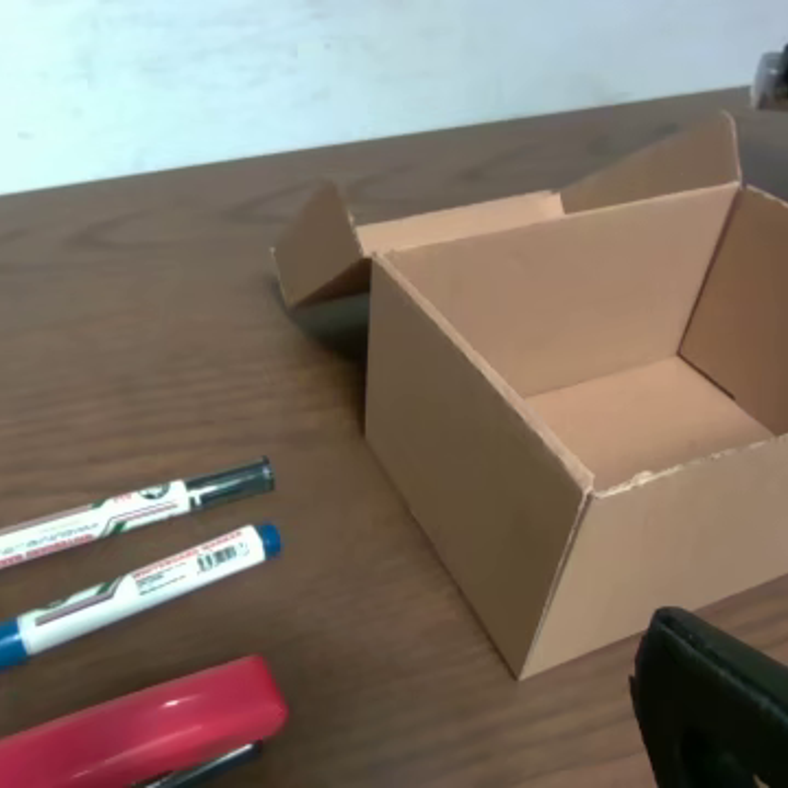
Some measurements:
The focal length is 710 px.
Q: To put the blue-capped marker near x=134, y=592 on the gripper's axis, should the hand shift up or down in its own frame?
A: Down
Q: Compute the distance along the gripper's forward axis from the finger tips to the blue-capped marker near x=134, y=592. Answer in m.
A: 0.134m
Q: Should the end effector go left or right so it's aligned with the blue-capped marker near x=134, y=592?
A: Left
